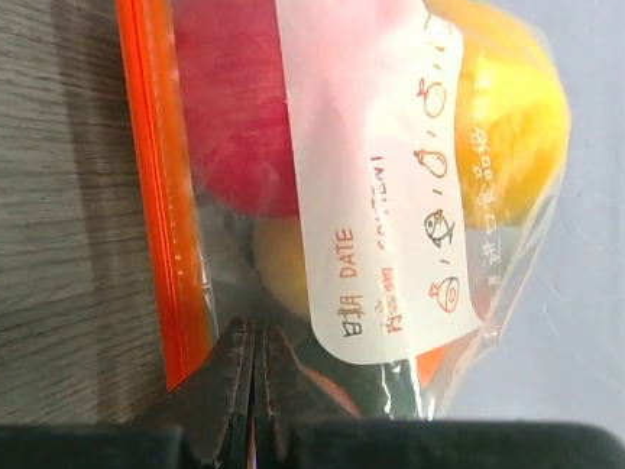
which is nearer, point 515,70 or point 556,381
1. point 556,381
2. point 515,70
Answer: 2
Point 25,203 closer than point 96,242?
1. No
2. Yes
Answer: 2
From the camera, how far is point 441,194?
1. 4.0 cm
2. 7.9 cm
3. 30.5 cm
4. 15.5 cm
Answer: 4
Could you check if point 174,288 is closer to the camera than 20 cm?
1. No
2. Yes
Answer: 2
